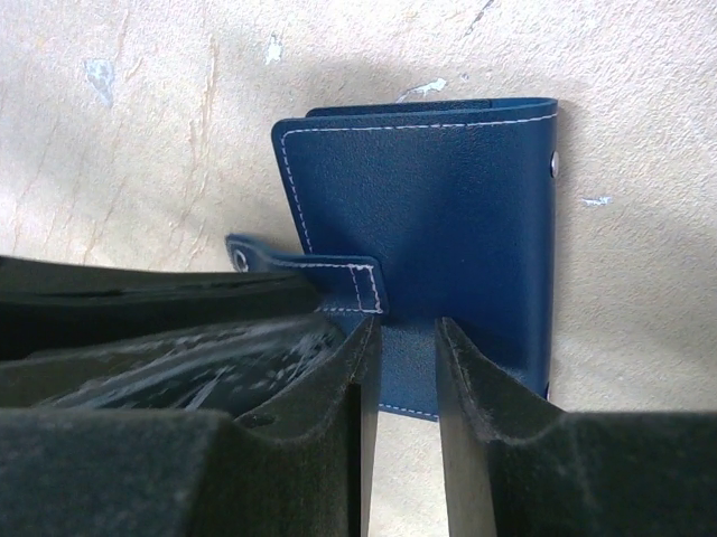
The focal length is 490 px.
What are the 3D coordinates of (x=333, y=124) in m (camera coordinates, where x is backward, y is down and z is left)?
(-0.134, -0.039, 0.006)

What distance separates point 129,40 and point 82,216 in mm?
97

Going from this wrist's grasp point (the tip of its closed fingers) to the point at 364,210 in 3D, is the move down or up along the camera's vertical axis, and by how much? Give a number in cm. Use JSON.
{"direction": "up", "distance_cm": 3.4}

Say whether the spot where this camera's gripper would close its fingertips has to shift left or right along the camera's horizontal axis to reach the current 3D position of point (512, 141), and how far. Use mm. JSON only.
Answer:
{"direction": "right", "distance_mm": 22}

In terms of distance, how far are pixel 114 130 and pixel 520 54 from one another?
0.17m

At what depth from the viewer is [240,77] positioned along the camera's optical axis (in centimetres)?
16.7

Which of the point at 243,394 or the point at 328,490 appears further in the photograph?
the point at 243,394

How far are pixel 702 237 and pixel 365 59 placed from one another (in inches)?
4.09

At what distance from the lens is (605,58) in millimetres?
111

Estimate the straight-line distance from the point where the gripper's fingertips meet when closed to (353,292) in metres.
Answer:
0.02

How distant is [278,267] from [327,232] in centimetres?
2.6

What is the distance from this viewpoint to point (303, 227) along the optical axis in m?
0.15

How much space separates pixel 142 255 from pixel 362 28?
0.500 ft

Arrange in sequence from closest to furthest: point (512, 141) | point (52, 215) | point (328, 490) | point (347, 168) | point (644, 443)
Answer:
point (644, 443), point (328, 490), point (512, 141), point (347, 168), point (52, 215)

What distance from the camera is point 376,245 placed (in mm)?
145

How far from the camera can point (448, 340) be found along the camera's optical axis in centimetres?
12.2

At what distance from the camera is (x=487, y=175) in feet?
0.40

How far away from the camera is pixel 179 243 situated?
0.22 meters

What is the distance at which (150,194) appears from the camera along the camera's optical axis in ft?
0.70

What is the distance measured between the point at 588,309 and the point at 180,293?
4.52 inches

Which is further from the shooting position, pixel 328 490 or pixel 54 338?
pixel 54 338

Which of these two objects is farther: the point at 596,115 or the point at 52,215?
the point at 52,215

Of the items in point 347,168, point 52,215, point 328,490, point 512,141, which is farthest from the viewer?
point 52,215

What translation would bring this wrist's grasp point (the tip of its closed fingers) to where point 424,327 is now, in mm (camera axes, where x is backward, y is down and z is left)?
(-3, 1, -5)

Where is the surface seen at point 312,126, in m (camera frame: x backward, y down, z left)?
(-0.137, -0.039, 0.012)

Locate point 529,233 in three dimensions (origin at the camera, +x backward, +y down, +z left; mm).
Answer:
(-124, -9, -45)

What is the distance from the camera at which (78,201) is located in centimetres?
24.3
